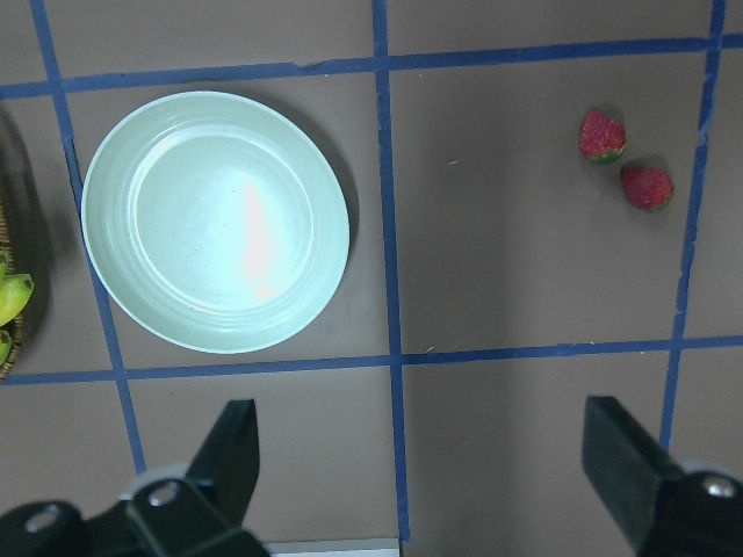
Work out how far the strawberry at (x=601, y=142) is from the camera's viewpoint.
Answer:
About 38.2 centimeters.
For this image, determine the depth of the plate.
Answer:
I'd say 42.1 centimeters.
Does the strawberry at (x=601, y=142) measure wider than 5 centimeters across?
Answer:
No
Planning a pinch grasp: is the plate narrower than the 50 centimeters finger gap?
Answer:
Yes
